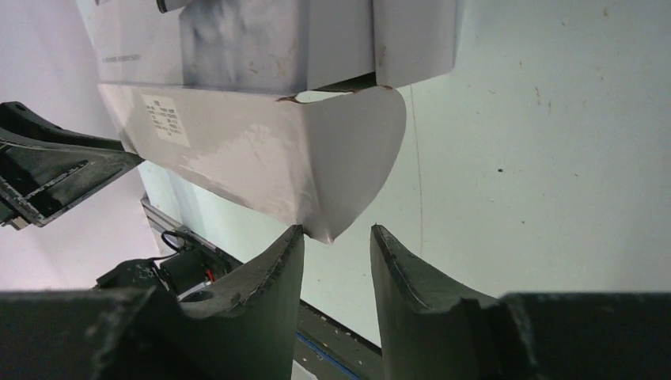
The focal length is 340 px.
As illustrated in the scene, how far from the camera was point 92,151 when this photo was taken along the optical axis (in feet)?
0.903

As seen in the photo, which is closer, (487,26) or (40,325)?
(40,325)

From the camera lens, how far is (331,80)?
0.122 m

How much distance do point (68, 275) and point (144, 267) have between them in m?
0.344

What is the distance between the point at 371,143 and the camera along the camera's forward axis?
13.7 centimetres

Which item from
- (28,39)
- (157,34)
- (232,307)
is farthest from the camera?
(28,39)

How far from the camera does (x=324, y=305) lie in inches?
14.34

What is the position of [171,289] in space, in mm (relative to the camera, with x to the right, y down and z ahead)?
(-260, 152, 527)

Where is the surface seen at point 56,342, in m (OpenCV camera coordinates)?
(-0.026, 0.014, 0.031)

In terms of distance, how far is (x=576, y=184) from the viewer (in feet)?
0.510

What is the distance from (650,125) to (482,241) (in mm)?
97

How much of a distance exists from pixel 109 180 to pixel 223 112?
0.662 ft

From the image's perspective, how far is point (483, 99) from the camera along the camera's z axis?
17.1 cm

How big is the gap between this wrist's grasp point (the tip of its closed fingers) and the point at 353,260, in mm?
155

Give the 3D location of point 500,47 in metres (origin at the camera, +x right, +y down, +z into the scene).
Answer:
(0.075, -0.067, 0.157)

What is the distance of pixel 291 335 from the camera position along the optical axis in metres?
0.106

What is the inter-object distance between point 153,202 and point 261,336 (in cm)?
74.9

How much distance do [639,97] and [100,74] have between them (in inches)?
13.42

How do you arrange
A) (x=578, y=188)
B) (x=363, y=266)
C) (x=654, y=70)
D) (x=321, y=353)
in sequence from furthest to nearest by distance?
1. (x=321, y=353)
2. (x=363, y=266)
3. (x=578, y=188)
4. (x=654, y=70)

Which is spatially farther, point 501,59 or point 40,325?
point 501,59

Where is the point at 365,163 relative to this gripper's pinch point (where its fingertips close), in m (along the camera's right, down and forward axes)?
(0.012, -0.028, -0.011)

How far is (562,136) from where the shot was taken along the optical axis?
6.01 inches

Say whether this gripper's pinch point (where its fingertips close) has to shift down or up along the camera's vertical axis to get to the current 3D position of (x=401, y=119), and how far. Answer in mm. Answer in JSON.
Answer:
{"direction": "up", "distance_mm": 48}

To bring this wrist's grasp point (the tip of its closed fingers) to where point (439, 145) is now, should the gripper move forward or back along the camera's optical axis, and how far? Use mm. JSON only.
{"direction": "forward", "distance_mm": 48}

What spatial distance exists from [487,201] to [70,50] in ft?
2.603

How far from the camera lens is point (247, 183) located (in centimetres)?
16.1

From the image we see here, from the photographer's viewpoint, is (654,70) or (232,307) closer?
(232,307)
